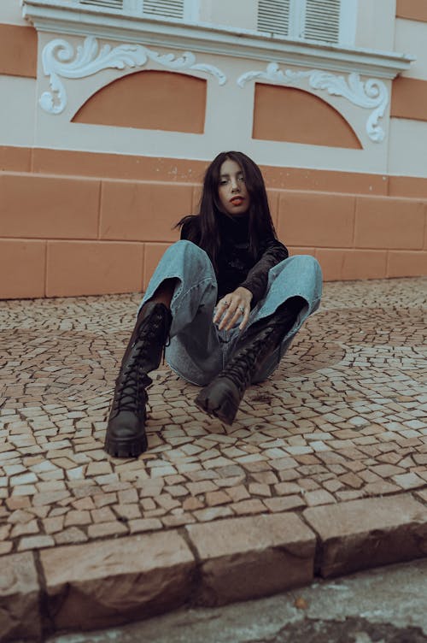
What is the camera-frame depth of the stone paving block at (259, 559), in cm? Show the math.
Opposite edges: (196, 556), (316, 541)
Physical size across the line of sight ≈ 33.5 cm
Size in pixels = √((316 − 196)² + (556 − 541)²) = 121 px
Focal length ≈ 700 px
Depth = focal length × physical size ÷ size in pixels = 700 × 33.5 ÷ 121 = 193.8 cm
